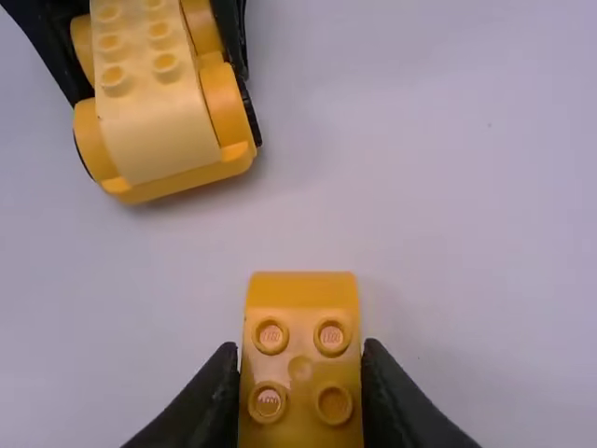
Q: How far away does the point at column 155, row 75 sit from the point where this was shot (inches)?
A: 4.5 inches
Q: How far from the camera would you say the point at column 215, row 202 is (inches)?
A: 5.6 inches
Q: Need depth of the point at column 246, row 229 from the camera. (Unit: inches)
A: 5.4 inches
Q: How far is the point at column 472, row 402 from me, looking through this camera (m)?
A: 0.109 metres
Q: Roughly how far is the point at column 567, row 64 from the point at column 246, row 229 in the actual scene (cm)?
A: 16.6 centimetres
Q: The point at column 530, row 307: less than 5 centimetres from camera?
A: nope
